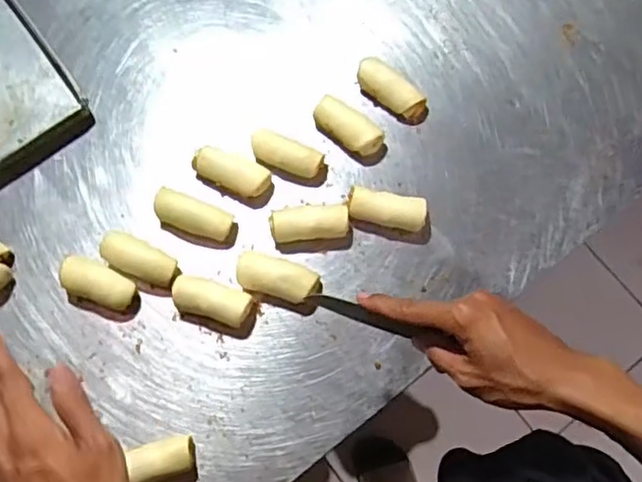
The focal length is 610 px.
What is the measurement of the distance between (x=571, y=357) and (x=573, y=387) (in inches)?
1.05

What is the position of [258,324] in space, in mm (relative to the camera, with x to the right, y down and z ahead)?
(-63, 85, 625)

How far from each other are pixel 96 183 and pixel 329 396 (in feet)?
1.130

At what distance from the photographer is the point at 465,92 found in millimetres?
708

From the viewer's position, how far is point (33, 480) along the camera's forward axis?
39.8 centimetres

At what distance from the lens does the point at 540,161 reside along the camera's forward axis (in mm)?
679

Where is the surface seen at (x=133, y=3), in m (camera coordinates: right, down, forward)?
(-0.228, -0.289, 0.753)

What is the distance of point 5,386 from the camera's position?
0.415 metres

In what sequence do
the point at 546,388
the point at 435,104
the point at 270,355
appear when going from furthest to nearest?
the point at 435,104 > the point at 270,355 > the point at 546,388

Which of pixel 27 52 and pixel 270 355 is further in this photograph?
pixel 27 52

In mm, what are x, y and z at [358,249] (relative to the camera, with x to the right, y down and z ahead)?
(40, 9, 647)

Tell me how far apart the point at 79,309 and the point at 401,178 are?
0.367 meters

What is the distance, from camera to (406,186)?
668 mm

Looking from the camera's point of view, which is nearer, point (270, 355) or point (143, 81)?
point (270, 355)

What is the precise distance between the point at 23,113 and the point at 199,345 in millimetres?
345

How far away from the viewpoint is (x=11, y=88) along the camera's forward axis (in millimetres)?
722

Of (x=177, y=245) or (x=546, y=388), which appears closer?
(x=546, y=388)

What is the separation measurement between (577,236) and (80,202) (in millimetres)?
537

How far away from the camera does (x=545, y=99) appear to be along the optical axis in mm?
697

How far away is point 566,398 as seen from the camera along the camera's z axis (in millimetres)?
422

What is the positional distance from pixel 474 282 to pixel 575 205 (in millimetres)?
143

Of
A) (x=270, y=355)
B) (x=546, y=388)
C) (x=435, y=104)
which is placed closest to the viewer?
(x=546, y=388)

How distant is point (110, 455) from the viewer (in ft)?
1.361
